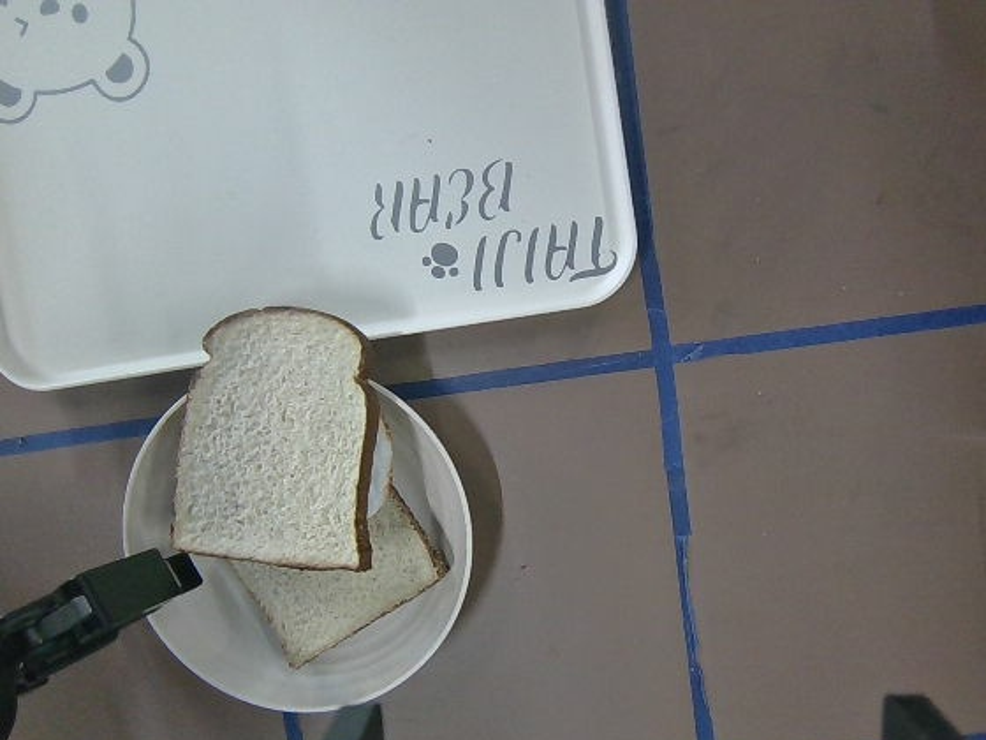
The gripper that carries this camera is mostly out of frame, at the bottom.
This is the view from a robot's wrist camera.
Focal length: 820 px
For the fingers to point straight at the bread at <284, 404>, how much horizontal and vertical travel is needed? Reply in plain English.

For the TCP to aim directly at the bread at <284, 404>, the required in-plane correction is 160 mm left and 37 mm up.

The bread at <284, 404>: still ahead of the fingertips after they advance 600 mm in the direction they face? (yes/no)

No.

